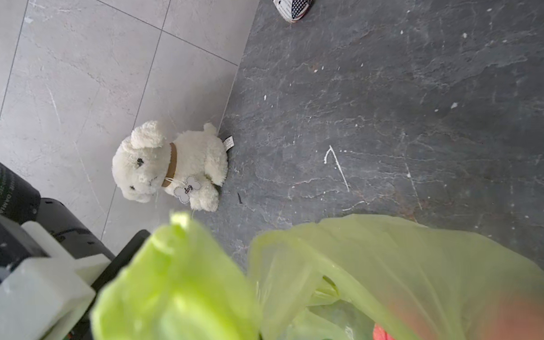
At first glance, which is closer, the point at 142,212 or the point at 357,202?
the point at 357,202

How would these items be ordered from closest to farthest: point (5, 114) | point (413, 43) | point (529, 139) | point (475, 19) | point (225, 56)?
point (529, 139), point (475, 19), point (413, 43), point (5, 114), point (225, 56)

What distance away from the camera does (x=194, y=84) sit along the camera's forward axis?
2.400 ft

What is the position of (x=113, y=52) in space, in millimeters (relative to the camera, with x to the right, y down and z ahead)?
(-351, -242, 611)

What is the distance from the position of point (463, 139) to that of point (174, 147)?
1.568 feet

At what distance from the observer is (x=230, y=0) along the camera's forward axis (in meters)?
0.718

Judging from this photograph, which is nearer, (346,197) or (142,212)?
(346,197)

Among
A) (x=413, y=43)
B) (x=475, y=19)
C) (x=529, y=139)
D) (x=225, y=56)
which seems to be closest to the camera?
(x=529, y=139)

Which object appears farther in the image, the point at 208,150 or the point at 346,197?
the point at 208,150

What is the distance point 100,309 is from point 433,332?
0.858 ft

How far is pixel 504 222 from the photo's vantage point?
279 millimetres

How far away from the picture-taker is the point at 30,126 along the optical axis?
56.7 cm

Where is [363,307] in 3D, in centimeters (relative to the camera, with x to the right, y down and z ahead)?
(8.3, 11.8, 30.4)

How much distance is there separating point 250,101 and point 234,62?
0.660 ft

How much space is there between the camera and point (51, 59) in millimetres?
553

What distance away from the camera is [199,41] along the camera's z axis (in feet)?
2.320

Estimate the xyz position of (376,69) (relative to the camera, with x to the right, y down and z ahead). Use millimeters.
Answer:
(132, -123, 399)

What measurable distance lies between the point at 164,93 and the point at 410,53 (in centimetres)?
53.9

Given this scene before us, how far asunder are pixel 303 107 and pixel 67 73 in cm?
49.4

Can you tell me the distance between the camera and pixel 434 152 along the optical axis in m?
0.329

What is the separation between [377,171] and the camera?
1.233 feet

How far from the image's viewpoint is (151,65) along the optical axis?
0.663 metres

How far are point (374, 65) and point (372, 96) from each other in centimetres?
4.0
